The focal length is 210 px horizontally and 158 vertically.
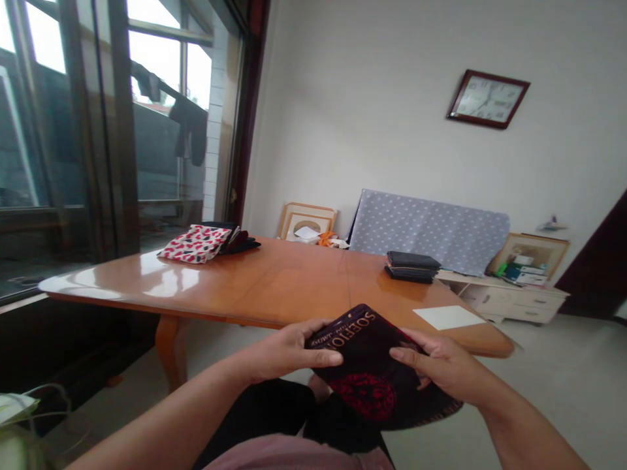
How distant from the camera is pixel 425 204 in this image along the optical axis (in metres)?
1.610

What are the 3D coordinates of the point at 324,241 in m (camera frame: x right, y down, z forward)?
(0.104, 0.071, 1.742)

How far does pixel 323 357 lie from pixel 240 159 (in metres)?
1.735

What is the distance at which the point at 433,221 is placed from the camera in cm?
166.2

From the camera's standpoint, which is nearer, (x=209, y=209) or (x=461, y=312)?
(x=461, y=312)

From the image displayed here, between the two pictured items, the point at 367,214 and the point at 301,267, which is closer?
the point at 301,267

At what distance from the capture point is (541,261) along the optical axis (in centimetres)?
193.8

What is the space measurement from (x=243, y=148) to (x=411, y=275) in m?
1.588

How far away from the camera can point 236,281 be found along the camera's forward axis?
69.7cm

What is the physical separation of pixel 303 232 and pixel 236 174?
78.2 centimetres

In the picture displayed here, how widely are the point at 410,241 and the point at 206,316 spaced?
1.644 m

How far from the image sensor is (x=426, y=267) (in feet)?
2.727

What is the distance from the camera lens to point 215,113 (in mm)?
1549

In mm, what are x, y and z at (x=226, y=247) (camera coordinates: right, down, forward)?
(-345, 71, 892)

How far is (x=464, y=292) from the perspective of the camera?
5.566ft

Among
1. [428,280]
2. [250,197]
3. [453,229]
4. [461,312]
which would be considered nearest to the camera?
[461,312]

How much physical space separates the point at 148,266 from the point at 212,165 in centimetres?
164.1

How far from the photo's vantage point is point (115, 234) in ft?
3.204

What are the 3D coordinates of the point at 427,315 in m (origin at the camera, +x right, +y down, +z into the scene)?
(0.341, 0.318, 0.573)

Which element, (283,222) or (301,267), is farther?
(283,222)

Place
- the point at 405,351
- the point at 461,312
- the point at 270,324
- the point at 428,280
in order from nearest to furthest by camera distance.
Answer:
the point at 405,351, the point at 270,324, the point at 461,312, the point at 428,280

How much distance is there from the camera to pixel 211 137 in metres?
1.610

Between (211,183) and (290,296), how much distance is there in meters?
1.565
